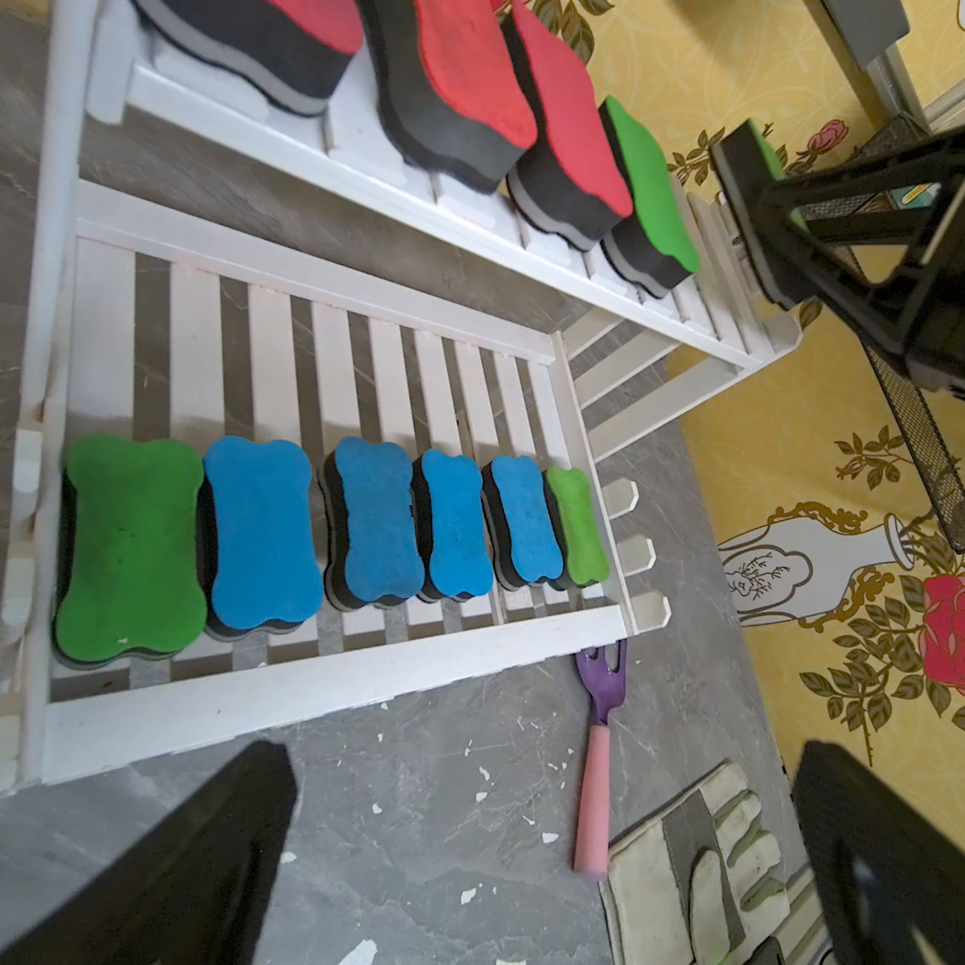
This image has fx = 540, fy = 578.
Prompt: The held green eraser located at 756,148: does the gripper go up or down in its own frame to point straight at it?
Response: up

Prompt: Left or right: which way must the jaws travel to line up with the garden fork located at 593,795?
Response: right

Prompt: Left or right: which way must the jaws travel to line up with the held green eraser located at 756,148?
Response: right

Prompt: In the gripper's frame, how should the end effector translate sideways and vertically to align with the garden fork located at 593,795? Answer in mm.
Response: right by 47 millimetres, down by 330 millimetres

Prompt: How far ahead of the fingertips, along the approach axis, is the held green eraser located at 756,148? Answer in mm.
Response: 187 millimetres

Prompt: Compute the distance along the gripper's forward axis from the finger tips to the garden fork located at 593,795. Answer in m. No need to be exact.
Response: 0.21 metres

